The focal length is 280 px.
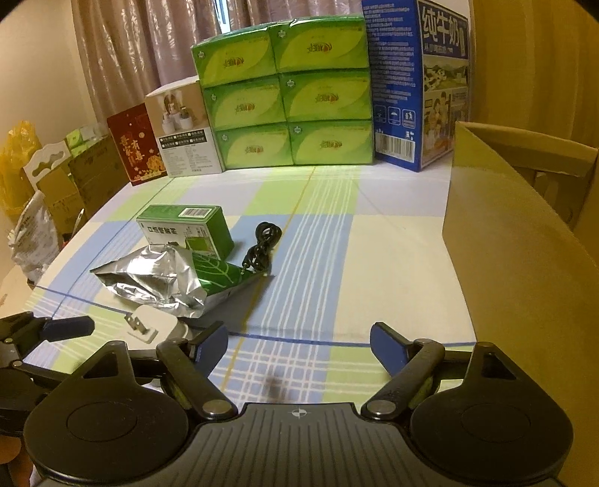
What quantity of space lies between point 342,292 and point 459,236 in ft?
0.399

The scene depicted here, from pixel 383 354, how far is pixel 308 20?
410mm

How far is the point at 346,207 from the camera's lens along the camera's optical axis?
1.139 feet

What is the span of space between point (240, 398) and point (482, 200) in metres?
0.228

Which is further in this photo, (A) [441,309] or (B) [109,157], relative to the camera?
(B) [109,157]

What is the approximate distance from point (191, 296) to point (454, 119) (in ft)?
1.664

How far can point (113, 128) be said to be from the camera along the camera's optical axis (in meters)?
0.432

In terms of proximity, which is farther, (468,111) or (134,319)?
(468,111)

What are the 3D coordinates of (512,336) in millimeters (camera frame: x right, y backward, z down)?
(129, -127, 45)

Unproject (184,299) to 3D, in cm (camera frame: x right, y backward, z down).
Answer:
(-9.8, -22.9, 3.4)

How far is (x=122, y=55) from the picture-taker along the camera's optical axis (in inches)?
41.83

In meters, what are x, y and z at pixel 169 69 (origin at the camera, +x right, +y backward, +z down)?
(-0.679, -1.120, -1.008)

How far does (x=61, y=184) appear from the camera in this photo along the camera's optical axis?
31.92 inches

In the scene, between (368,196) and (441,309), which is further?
(368,196)

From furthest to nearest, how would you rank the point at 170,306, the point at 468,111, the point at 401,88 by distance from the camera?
the point at 468,111
the point at 401,88
the point at 170,306

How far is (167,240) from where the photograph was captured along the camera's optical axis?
0.306m

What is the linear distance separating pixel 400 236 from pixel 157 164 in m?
0.491

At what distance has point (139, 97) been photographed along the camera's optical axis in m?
1.219

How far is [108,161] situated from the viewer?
3.348 feet

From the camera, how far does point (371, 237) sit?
0.299 meters

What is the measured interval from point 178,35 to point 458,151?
1.517 metres

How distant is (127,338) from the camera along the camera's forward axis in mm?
206

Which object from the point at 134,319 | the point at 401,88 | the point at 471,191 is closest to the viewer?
the point at 471,191
